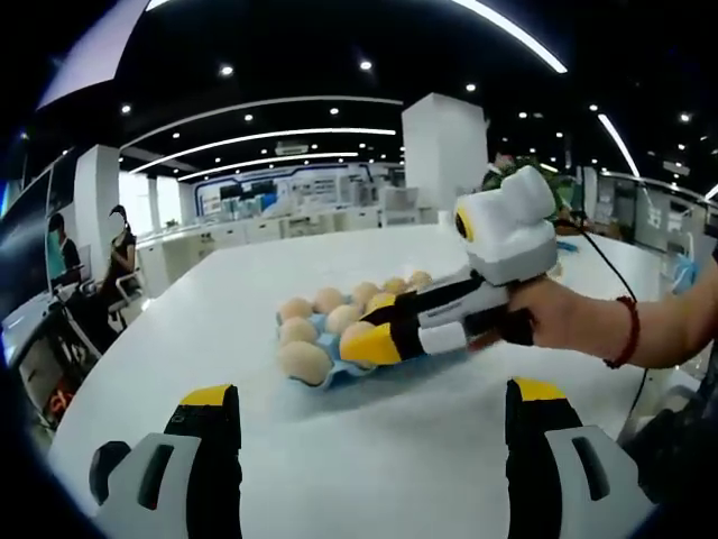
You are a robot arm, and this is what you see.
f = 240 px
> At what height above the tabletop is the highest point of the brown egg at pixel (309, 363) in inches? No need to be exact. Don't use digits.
Two inches.
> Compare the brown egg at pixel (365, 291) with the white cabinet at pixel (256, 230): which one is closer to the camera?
The brown egg.
